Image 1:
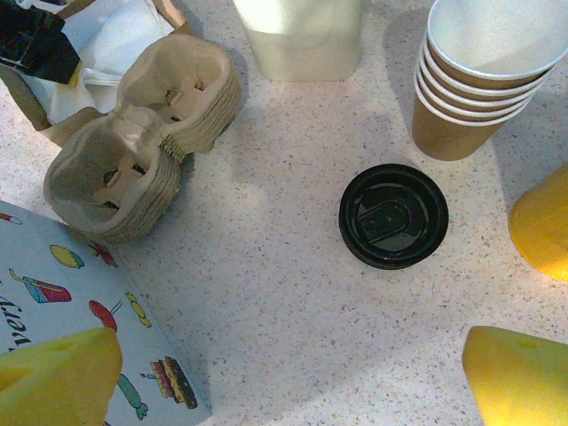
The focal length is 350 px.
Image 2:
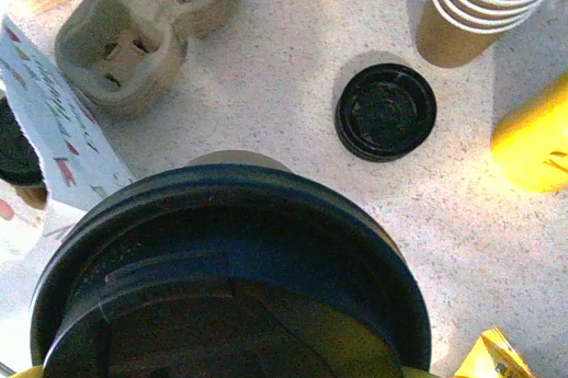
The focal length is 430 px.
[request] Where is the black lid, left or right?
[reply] right
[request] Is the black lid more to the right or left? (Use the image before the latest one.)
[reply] right
